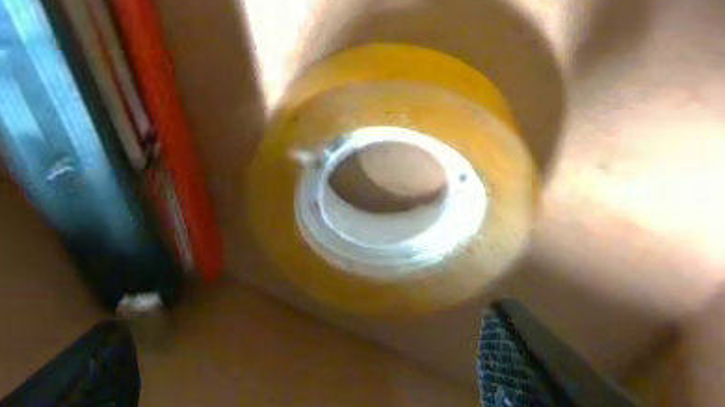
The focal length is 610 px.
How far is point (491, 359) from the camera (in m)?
0.090
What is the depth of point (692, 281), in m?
0.136
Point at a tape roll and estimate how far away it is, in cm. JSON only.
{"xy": [408, 259], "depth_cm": 12.4}
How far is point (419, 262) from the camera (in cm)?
12.3
